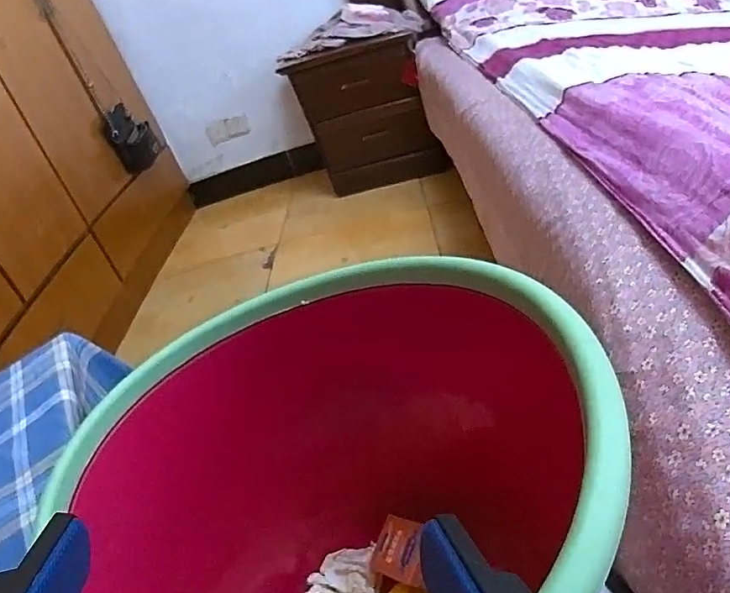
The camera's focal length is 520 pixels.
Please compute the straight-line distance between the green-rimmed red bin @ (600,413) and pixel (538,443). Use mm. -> Just about 89 millimetres.
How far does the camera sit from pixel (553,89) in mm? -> Around 748 millimetres.
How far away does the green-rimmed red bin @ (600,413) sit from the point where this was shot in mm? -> The green-rimmed red bin @ (600,413) sits about 145 millimetres away.
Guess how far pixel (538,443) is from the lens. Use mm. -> About 228 millimetres.
